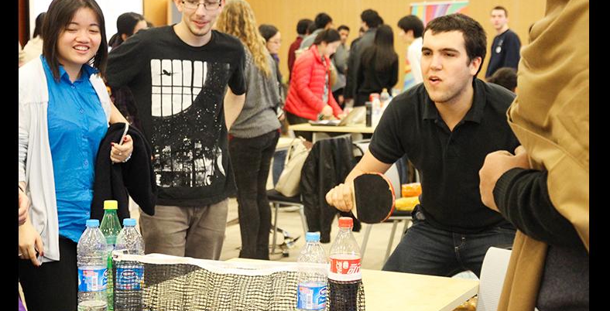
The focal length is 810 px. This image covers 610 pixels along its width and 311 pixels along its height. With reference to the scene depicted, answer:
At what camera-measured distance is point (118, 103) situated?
388 cm

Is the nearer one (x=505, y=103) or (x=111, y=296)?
(x=111, y=296)

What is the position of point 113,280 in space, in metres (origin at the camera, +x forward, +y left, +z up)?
(2.25, 0.53, -0.35)

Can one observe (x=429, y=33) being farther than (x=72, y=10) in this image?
Yes

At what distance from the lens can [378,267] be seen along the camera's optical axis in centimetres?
601

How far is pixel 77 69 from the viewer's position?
3.00m

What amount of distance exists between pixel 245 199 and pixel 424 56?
7.50 ft

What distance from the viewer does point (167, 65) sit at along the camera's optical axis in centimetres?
352

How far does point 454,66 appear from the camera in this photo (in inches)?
135

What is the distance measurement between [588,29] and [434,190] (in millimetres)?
2278

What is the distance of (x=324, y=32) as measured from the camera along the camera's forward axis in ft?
26.2

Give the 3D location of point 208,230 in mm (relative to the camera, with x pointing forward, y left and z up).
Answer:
(3700, 442, -346)

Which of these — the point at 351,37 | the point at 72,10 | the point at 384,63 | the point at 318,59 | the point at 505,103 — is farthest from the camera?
the point at 351,37

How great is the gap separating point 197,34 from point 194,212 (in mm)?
798

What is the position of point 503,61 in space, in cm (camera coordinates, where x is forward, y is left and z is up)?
(1025, -253, 120)

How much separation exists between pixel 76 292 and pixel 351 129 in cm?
462

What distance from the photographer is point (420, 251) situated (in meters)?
3.40

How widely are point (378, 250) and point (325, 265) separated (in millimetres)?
4468

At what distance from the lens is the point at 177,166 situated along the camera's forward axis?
11.7ft

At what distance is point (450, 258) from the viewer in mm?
3386

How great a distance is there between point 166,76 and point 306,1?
12205 millimetres

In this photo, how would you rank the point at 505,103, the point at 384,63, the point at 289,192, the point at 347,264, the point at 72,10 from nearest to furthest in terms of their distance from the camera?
the point at 347,264 < the point at 72,10 < the point at 505,103 < the point at 289,192 < the point at 384,63
